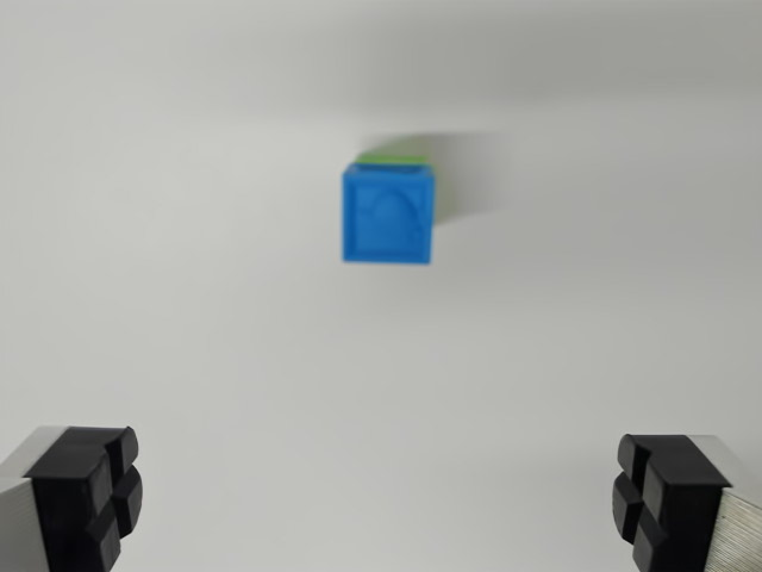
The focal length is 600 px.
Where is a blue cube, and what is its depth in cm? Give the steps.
Position in the image: (387, 197)
Edge pixels: (343, 212), (432, 214)
Span in the image = √((432 - 343)² + (214 - 212)²) = 89 px
Actual span ≈ 5.3 cm
Depth = focal length · actual span / span in the image = 600 · 5.3 / 89 = 35.7 cm
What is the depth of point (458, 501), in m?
0.54
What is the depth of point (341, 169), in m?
0.45
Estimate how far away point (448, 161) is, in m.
0.45
